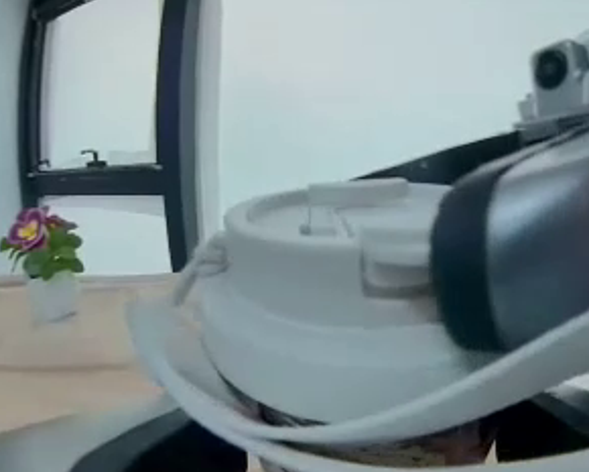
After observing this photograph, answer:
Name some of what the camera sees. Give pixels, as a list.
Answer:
- window (364, 68)
- lid (323, 291)

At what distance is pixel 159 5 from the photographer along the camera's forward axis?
3.149 ft

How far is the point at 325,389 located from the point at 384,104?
93.8cm

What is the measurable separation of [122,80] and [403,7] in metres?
1.031

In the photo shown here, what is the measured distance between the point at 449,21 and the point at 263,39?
59.4 centimetres

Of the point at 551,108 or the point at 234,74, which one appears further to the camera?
the point at 234,74

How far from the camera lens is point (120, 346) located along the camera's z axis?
344 millimetres

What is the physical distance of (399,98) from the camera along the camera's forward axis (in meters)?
0.839

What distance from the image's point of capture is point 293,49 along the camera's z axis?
898 millimetres

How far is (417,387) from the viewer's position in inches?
2.25

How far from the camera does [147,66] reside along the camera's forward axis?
103.7cm

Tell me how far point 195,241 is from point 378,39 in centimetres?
88.8

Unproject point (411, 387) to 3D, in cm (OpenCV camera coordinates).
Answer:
(2.3, 3.2, 5.7)

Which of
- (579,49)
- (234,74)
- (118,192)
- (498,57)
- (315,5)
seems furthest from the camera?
(118,192)

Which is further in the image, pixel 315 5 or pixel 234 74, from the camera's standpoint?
pixel 234 74

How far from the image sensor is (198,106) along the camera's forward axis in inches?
40.09

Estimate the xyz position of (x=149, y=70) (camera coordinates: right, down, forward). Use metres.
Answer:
(-0.550, -0.590, 1.038)

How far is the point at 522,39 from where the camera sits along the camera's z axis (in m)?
0.677
